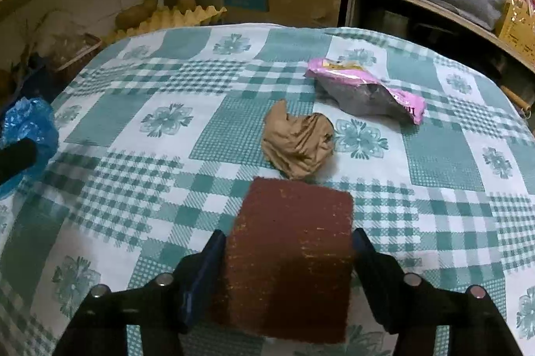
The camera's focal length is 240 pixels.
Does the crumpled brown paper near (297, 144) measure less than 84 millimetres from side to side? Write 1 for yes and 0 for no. 1
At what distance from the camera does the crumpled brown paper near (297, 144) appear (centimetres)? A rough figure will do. 13 centimetres or so.
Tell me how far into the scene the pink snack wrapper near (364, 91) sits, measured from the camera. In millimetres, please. About 169 millimetres from the camera.
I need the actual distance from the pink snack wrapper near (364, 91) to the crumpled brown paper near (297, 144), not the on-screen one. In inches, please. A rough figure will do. Looks like 3 inches.
